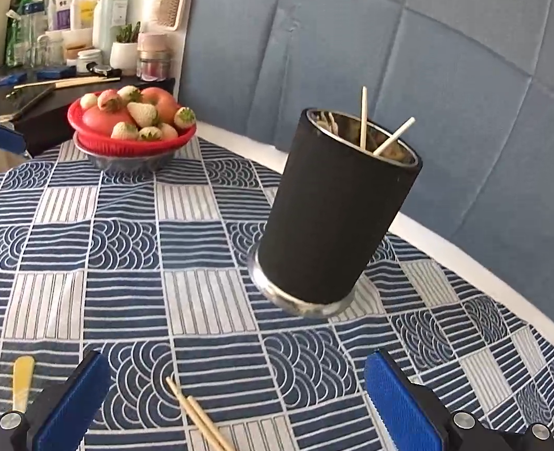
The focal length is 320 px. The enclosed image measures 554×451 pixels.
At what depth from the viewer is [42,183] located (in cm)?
33.8

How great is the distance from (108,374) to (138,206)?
0.922 feet

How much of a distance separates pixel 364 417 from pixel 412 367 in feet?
0.275

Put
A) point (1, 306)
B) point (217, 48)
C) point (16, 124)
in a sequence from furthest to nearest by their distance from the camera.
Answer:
point (217, 48) → point (16, 124) → point (1, 306)

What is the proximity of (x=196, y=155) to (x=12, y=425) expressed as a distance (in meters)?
0.467

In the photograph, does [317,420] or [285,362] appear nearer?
[317,420]

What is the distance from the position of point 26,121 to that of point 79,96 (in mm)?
118

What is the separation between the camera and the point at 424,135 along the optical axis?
434 millimetres

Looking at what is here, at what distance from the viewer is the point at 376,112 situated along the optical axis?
455 mm

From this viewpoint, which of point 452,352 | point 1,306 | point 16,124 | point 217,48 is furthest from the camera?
point 217,48

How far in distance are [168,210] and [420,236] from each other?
1.234 ft

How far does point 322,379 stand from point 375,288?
13.9cm

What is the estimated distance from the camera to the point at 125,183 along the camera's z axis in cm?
38.1

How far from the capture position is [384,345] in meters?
0.289

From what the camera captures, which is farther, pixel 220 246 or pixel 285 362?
pixel 220 246

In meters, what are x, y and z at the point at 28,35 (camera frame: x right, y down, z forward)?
(-0.651, -0.571, 0.571)

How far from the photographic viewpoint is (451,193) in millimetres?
449

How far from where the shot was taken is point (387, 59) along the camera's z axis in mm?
409

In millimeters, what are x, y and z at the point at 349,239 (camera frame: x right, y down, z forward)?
(58, 10, 250)

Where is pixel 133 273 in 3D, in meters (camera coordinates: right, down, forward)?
(-0.132, 0.043, 0.274)

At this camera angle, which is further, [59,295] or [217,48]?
[217,48]

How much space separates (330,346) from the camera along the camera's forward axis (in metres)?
0.272

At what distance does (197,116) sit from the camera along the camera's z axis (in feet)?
2.017
